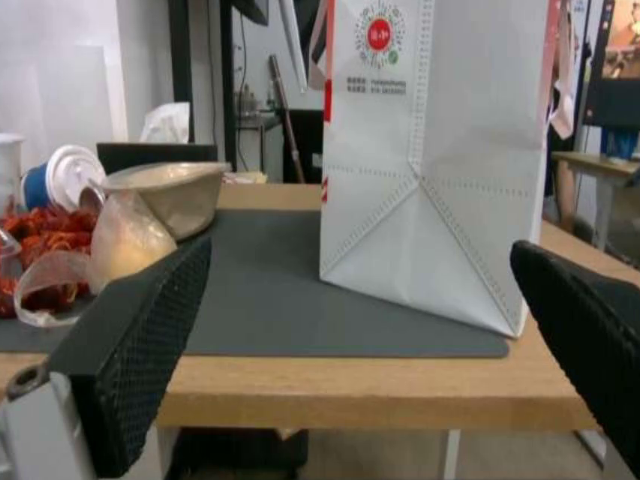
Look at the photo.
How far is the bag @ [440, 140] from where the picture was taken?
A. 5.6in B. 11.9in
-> B.
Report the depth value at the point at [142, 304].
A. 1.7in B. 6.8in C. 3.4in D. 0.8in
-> C.
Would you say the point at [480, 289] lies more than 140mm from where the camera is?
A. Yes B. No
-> A.
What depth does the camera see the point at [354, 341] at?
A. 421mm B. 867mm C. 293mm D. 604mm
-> C.
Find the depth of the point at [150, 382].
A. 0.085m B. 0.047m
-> A.
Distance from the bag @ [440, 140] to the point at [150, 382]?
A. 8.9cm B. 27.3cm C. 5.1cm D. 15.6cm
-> B.
